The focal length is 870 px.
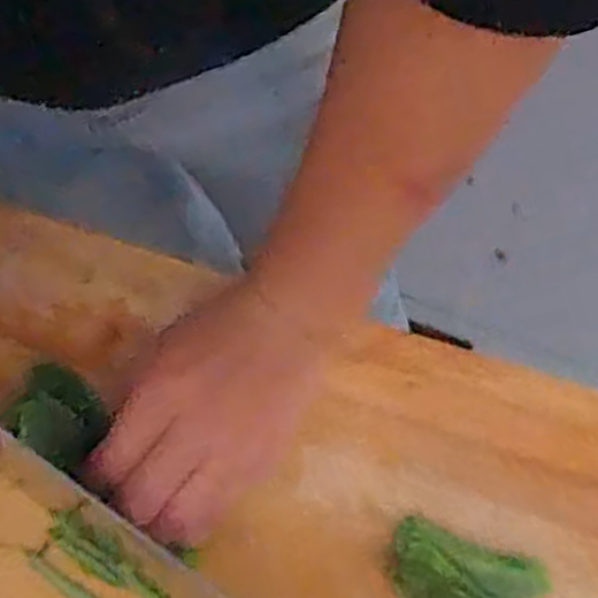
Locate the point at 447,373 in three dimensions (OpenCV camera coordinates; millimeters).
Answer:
(67, 34, 397)

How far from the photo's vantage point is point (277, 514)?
373 mm

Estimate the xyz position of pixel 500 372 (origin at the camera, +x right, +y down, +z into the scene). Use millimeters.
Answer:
(91, 33, 398)

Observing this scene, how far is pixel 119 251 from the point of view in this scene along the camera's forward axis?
41.3cm

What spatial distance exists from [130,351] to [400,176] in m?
0.164

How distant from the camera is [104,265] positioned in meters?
0.412

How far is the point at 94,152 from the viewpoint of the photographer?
47.3 cm

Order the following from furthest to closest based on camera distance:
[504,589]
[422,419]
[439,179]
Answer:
[422,419], [504,589], [439,179]

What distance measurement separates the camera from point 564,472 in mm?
381

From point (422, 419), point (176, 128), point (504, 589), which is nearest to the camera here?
point (504, 589)

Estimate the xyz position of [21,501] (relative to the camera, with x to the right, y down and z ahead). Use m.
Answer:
(-0.119, 0.087, 0.373)

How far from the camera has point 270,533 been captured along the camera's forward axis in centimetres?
37.1

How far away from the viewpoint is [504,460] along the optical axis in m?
0.382

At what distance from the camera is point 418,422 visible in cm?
38.6

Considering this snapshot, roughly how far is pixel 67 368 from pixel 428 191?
0.190 m

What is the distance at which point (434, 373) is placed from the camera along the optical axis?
1.300 ft

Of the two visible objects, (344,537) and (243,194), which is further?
(243,194)

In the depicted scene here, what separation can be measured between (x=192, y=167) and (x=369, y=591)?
24.0 centimetres

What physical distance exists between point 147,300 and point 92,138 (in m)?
0.116

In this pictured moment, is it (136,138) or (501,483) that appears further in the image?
(136,138)

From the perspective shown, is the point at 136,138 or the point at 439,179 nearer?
the point at 439,179

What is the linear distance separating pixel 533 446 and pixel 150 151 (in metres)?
0.251

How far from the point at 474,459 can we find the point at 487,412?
2.3 centimetres
